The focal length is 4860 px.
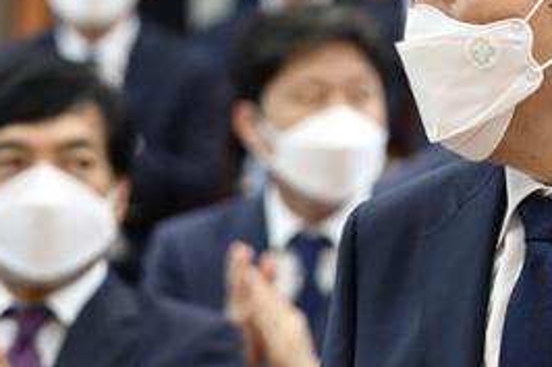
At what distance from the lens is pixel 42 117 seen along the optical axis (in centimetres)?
722

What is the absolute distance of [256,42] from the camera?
29.3ft

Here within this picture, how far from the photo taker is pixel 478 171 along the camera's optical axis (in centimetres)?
420

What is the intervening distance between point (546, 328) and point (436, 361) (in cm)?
13

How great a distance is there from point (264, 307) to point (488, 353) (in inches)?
145

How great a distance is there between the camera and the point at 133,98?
36.7 ft

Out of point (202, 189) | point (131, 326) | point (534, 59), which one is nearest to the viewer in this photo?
point (534, 59)

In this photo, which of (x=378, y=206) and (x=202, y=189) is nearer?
(x=378, y=206)

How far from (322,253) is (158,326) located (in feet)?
5.10

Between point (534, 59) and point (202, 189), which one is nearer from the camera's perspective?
point (534, 59)

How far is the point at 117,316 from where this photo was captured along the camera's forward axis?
6878mm

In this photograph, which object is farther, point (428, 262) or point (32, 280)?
point (32, 280)

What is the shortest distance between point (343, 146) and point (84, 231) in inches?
61.7

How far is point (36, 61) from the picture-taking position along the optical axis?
738 cm

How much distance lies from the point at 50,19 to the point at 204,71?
161 inches

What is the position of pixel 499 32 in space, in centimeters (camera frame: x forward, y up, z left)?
(380, 12, -17)

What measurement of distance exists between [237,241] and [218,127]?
2761 mm

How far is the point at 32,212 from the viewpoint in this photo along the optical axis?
6.99 meters

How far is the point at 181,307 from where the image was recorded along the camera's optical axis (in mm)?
6962

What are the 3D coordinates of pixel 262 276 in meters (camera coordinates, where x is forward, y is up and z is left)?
(7.64, -0.15, 0.02)

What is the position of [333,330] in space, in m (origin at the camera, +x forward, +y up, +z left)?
(4.20, -0.13, -0.05)

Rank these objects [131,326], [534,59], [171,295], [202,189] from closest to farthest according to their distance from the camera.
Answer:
[534,59] < [131,326] < [171,295] < [202,189]

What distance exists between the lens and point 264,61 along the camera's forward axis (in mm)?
8861
